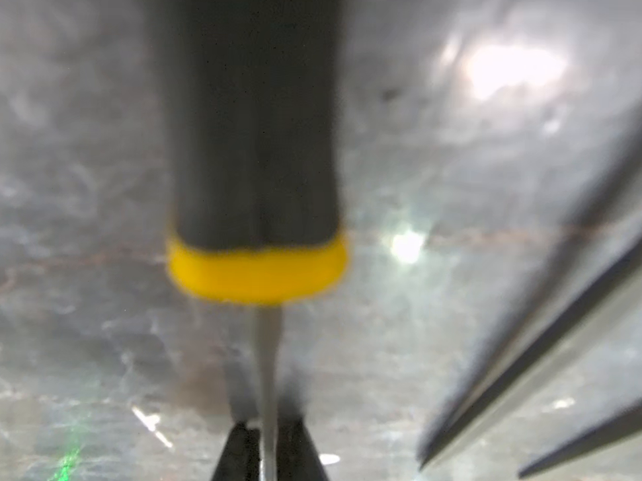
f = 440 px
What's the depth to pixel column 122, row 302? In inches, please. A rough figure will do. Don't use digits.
Two inches
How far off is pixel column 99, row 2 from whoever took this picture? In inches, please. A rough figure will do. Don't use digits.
One inch
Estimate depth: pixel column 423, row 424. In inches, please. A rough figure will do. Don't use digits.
Four inches
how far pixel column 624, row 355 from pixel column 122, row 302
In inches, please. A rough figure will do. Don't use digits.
Three inches
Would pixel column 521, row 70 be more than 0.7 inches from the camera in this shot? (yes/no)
Yes
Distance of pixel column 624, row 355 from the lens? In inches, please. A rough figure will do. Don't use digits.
Three inches
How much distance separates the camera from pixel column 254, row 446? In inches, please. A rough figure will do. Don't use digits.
Four inches
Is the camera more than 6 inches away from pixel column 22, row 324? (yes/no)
No
